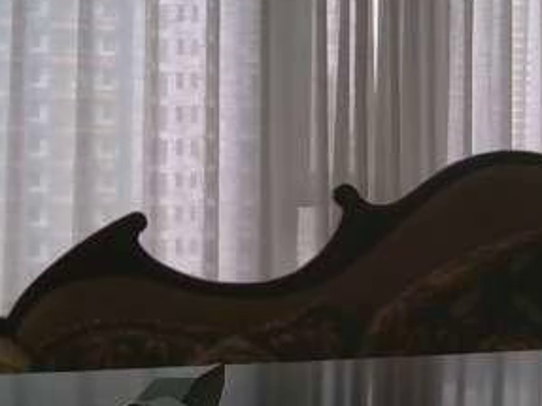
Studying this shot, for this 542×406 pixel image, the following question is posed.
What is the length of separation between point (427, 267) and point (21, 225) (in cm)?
130.1

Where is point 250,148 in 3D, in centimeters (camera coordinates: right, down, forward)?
(-6.6, -18.7, 256.2)

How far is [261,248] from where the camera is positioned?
2.576 m

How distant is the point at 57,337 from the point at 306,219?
3.616ft

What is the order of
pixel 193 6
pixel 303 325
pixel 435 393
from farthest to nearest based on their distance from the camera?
pixel 193 6 → pixel 303 325 → pixel 435 393

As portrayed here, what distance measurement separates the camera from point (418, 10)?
2665mm

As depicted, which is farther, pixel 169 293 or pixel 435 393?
pixel 169 293

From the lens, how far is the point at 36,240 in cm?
246.1

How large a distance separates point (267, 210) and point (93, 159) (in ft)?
1.926

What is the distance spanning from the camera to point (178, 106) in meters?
2.519

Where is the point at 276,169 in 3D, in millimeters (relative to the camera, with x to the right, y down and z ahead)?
(23, -118, 2577)

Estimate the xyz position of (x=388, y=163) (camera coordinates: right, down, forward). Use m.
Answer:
(0.421, -0.144, 2.651)

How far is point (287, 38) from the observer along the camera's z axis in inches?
101.32

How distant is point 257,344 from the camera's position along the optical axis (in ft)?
5.705

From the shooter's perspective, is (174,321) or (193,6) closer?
(174,321)

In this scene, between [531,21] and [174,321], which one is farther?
[531,21]

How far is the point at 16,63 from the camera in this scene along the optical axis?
2437 mm

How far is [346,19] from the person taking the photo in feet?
8.565

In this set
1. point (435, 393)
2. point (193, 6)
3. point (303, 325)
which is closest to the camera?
point (435, 393)

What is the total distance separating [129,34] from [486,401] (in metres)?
2.121

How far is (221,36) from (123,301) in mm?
1060

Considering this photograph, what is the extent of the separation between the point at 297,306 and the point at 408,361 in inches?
48.71

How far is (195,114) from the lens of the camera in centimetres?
252.9
